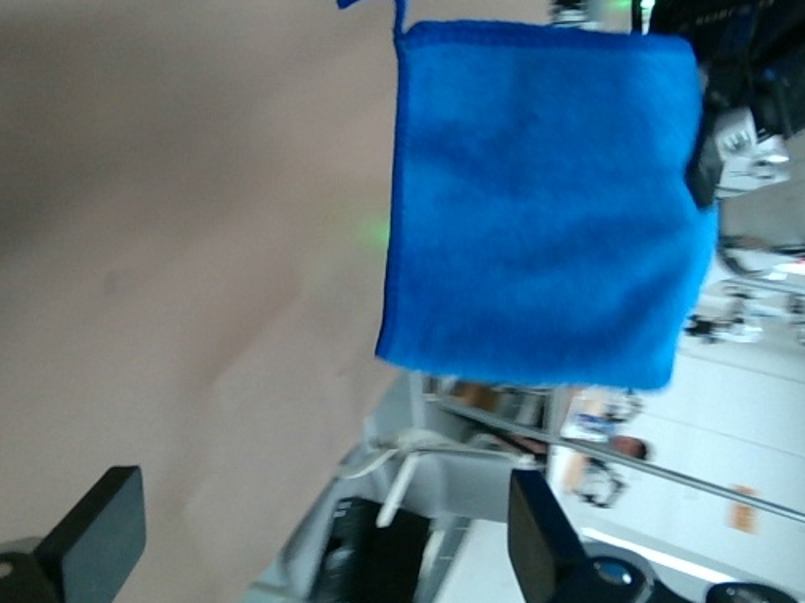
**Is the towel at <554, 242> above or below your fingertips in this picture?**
Above

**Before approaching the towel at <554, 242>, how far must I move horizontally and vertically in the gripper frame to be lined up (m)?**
0.094 m right, 0.066 m up

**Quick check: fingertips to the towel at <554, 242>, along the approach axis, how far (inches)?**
Approximately 4.6 in

